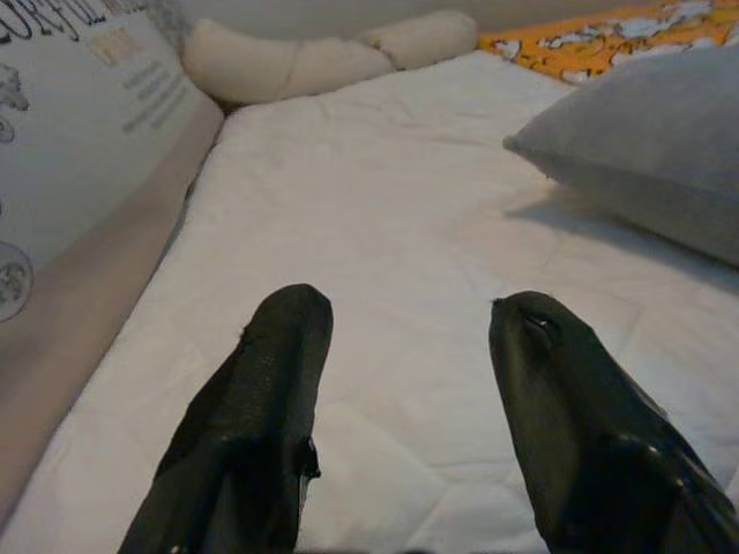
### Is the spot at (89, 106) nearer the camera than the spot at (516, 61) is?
Yep.

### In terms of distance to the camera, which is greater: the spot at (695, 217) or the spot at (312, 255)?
The spot at (312, 255).

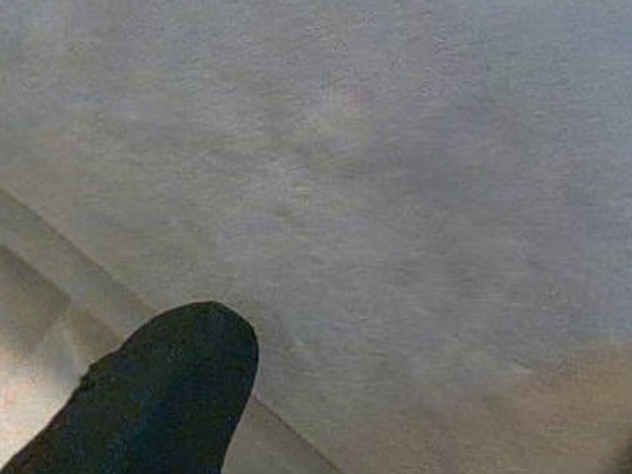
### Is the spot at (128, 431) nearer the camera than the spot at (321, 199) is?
Yep.

